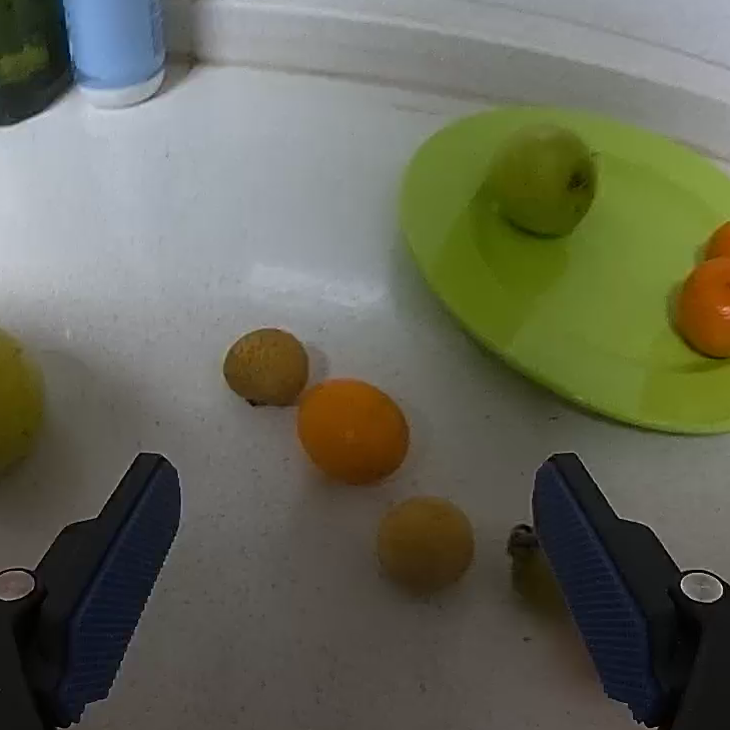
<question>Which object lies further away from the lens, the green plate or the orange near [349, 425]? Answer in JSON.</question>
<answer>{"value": "green plate"}</answer>
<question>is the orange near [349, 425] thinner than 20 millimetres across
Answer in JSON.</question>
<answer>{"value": false}</answer>
